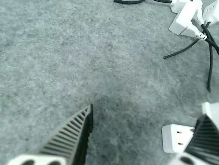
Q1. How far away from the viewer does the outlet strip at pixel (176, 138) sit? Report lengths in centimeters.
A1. 16.7

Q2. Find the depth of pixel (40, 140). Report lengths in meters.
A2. 0.146

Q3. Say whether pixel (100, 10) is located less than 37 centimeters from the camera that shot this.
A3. Yes

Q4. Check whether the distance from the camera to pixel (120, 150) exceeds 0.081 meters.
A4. Yes

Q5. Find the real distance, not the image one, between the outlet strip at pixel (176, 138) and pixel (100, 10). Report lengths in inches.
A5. 8.1

